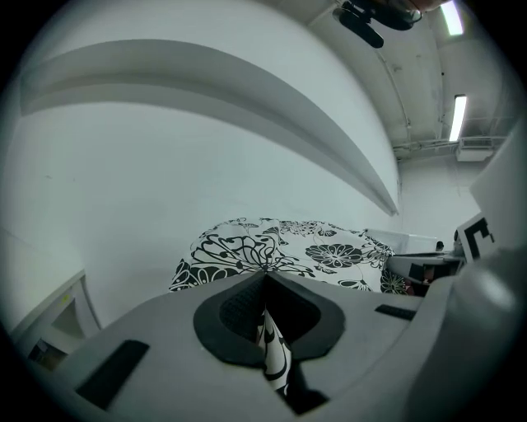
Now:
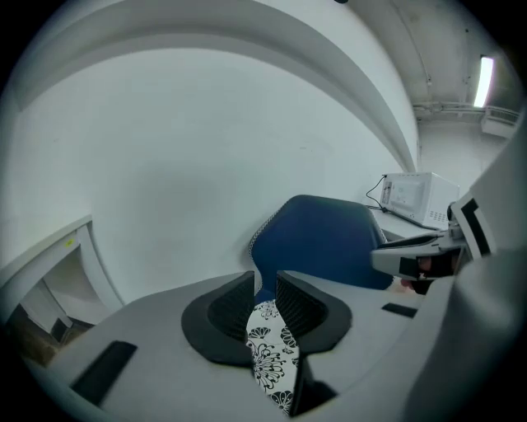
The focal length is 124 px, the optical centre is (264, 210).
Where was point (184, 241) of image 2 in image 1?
[191, 117]
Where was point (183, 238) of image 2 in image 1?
[190, 112]
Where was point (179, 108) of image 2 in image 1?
out of view
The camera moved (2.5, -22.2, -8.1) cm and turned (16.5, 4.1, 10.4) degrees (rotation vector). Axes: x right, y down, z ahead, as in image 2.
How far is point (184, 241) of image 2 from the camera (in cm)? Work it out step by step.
Same point in image 1: (191, 117)
Lens distortion: too large to triangulate
Estimated depth ~ 35.8 cm
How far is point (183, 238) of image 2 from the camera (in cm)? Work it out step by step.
Same point in image 1: (190, 112)
Lens distortion: too large to triangulate
Estimated depth ~ 35.4 cm
